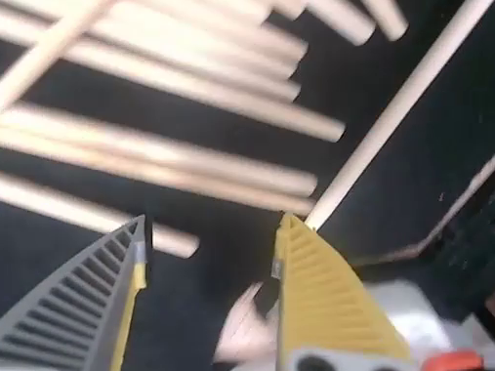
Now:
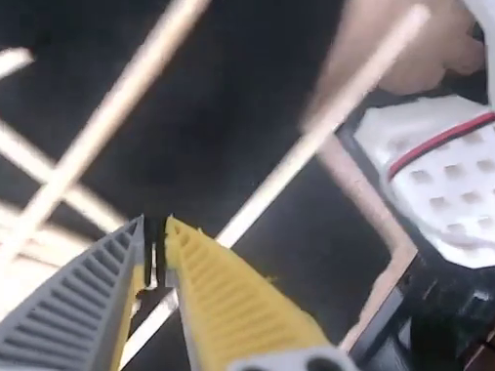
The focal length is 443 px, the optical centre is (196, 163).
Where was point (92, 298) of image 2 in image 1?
on the gripper
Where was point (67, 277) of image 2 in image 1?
on the gripper
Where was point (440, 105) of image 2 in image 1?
out of view
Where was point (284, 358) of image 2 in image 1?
on the gripper
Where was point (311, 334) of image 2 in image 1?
on the gripper
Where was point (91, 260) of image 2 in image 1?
on the gripper
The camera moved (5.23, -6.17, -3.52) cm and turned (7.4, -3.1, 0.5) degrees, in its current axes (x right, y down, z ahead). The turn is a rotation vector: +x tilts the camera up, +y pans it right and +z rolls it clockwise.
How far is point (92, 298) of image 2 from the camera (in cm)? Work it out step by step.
In image 1: it moves with the camera, so can't triangulate
Depth by eye ≈ 9.5 cm
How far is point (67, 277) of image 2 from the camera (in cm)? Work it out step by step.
In image 1: it moves with the camera, so can't triangulate
Depth by eye ≈ 10.1 cm
